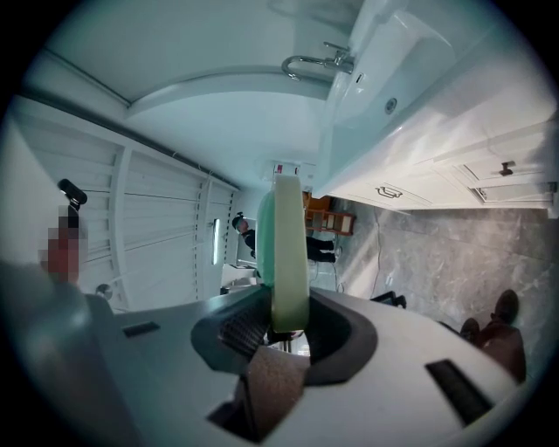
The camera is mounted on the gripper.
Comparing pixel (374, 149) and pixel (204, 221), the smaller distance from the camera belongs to pixel (374, 149).
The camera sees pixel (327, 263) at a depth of 2.20 meters.
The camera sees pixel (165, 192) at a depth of 1.77 meters.
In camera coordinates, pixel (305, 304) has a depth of 0.08 meters.
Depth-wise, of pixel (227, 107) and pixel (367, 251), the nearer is pixel (227, 107).
